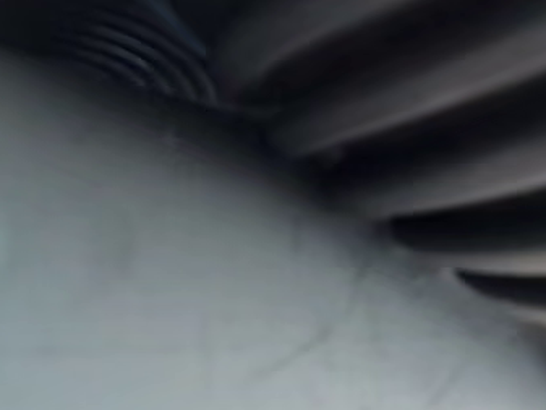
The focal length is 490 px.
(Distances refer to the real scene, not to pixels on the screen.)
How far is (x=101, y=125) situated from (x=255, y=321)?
32mm

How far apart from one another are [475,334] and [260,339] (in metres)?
0.036

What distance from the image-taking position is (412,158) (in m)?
0.065

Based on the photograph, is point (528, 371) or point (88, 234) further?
point (528, 371)

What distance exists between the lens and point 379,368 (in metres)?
0.068

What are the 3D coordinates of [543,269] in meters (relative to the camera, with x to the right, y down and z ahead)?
(0.035, 0.009, 0.067)

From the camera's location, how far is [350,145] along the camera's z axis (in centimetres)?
6.7

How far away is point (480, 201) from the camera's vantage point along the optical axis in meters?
0.066

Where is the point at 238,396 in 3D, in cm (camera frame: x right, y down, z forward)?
(-0.4, 2.4, 5.8)

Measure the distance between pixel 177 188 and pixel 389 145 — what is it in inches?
1.08

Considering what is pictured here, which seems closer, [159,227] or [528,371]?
[159,227]

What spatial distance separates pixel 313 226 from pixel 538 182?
2.7 centimetres

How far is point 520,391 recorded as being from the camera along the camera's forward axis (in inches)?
3.08

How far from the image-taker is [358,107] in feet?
0.197

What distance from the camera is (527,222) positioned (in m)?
0.066

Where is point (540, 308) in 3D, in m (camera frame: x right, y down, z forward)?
(0.038, 0.015, 0.074)

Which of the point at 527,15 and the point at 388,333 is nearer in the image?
the point at 527,15

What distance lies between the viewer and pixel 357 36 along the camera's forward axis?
0.055 m

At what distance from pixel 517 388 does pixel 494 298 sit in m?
0.014

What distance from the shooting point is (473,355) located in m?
0.076
